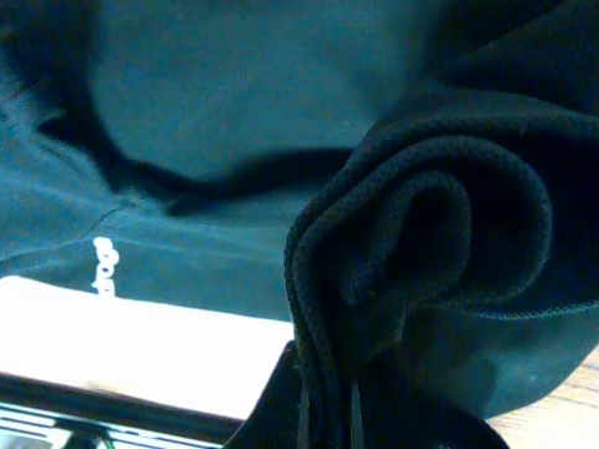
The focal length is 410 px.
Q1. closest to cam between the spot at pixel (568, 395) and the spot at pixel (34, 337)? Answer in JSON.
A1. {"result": "spot at pixel (568, 395)"}

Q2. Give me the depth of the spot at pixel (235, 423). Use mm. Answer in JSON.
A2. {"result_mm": 339}

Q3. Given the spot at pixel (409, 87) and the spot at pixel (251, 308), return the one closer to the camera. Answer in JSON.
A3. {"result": "spot at pixel (409, 87)"}

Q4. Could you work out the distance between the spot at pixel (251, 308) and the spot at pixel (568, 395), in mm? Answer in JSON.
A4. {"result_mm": 206}

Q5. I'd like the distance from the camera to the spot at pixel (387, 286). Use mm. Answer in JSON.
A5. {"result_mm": 81}

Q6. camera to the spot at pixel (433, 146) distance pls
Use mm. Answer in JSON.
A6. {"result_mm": 71}

